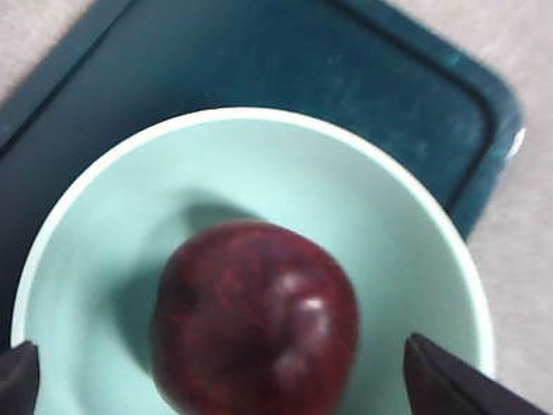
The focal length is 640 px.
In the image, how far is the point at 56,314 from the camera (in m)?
0.17

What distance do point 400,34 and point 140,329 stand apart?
6.06 inches

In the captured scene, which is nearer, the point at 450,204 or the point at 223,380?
the point at 223,380

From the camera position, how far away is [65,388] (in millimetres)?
172

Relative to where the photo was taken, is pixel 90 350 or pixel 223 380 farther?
pixel 90 350

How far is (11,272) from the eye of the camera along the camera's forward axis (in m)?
0.21

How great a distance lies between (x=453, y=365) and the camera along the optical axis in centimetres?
10.9

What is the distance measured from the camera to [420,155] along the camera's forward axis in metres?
0.25

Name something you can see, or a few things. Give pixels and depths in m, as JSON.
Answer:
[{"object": "dark maroon plum", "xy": [255, 332], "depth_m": 0.163}, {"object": "dark tray", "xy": [297, 33], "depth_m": 0.258}, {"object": "pale green bowl", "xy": [116, 215], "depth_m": 0.189}]

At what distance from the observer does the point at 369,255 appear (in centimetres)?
20.5

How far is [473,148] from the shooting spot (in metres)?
0.26

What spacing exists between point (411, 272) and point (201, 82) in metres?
0.11

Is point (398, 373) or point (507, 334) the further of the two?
point (507, 334)

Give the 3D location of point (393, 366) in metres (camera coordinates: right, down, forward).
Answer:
(0.034, 0.047, 0.194)

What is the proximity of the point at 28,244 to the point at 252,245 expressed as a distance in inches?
3.47

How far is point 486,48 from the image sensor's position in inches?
10.84

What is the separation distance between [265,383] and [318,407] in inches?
0.67

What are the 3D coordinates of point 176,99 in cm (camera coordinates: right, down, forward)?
(-3.8, -4.1, 24.0)
